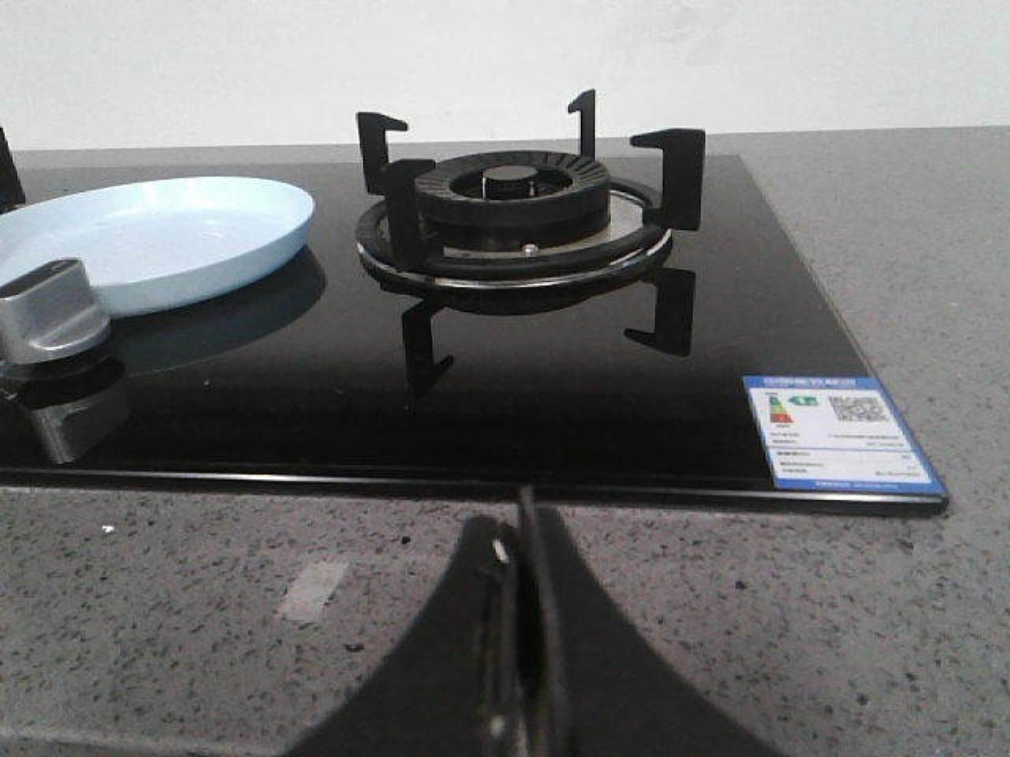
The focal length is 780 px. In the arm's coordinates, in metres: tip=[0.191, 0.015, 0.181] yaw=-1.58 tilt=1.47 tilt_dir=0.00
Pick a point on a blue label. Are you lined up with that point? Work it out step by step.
Blue label: at (837, 429)
Where the gripper would land if lowered straight down: below the image
Offset right in the image ≈ 0.101 m
Offset up in the image ≈ 0.127 m
Image right, in the arm's axes = (cos(yaw), sin(yaw)) = (cos(-1.58), sin(-1.58)) = (-0.009, -1.000)
Image up, in the arm's axes = (-sin(yaw), cos(yaw)) = (1.000, -0.009)
Move = offset right × image right + offset up × image up = 0.101 × (-0.009, -1.000) + 0.127 × (1.000, -0.009) = (0.126, -0.102) m
Goal = tip + move = (0.191, 0.015) + (0.126, -0.102) = (0.317, -0.087) m
Length of the move = √(0.126² + (-0.102)²) = 0.162 m
Lined up (within 0.02 m)? 0.162 ≥ 0.02, so no
